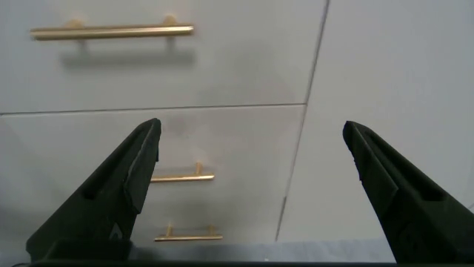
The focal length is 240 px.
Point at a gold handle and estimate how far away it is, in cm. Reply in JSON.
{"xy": [111, 33], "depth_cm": 21.8}
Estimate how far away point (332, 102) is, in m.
0.331
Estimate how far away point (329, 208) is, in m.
0.559
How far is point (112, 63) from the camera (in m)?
0.263
